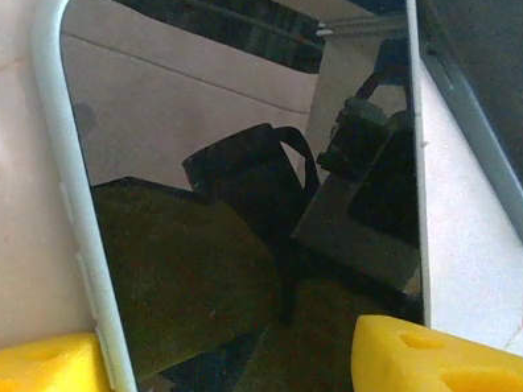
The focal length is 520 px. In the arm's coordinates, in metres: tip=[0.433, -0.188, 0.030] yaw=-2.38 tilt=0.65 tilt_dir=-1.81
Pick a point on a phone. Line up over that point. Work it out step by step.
Phone: at (242, 228)
Where the gripper would land: (224, 342)
Gap right in the image ≈ 0.002 m
Gap up in the image ≈ 0.021 m
Image right, in the arm's axes = (cos(yaw), sin(yaw)) = (cos(-2.38), sin(-2.38)) = (-0.724, -0.690)
Image up, in the arm's axes = (-sin(yaw), cos(yaw)) = (0.690, -0.724)
Move = gap right · image right + gap up · image up = 0.002 · (-0.724, -0.690) + 0.021 · (0.690, -0.724) = (0.013, -0.017) m
New position = tip + move = (0.433, -0.188) + (0.013, -0.017) = (0.446, -0.205) m
Distance to move = √(0.013² + (-0.017)²) = 0.021 m
Lined up before moving (within 0.02 m)? 0.021 ≥ 0.02, so no
